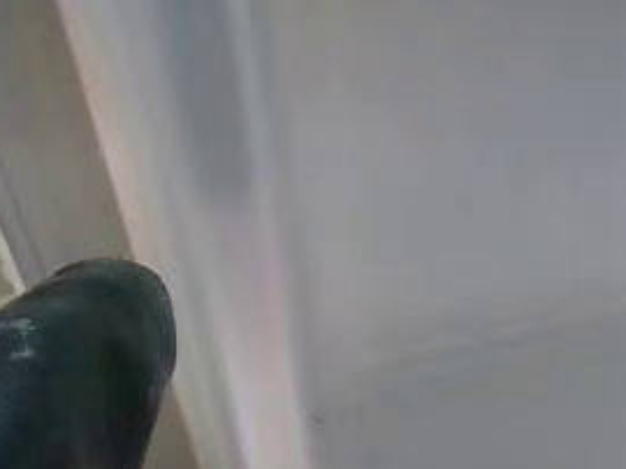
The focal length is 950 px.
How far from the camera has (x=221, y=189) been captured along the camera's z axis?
0.170 meters

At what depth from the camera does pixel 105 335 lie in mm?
86

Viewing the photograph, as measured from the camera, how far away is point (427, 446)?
0.249m

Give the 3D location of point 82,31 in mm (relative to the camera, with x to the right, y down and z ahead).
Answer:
(-36, -32, 155)

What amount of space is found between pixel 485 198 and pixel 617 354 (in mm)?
70

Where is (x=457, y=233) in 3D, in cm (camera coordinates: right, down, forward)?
(3.7, 0.0, 23.7)

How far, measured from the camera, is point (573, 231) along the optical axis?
24.7 centimetres

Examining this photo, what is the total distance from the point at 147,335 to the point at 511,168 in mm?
149

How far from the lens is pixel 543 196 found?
9.32 inches

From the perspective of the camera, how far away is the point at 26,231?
18.8 centimetres

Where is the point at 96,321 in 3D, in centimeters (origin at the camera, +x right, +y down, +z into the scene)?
(-1.9, 0.8, 8.5)

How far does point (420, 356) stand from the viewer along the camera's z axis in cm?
26.0

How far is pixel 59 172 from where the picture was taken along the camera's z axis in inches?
7.10

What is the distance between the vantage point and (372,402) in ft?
0.846
